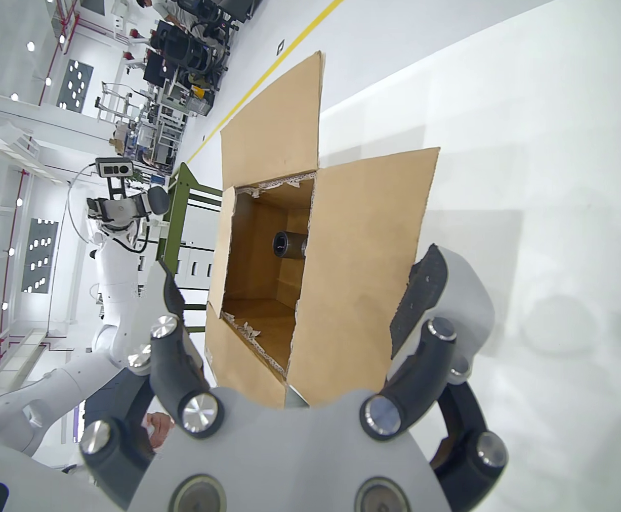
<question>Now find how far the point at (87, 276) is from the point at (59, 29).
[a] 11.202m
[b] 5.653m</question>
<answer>b</answer>
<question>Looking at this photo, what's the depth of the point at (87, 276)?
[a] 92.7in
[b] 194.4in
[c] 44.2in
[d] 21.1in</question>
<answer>b</answer>
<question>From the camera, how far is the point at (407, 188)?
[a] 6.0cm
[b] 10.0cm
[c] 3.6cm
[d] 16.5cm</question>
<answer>d</answer>
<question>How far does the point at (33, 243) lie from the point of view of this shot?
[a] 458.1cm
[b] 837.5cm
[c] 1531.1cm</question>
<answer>a</answer>
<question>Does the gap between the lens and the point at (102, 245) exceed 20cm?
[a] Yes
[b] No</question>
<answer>a</answer>
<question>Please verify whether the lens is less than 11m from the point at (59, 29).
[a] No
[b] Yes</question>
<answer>b</answer>
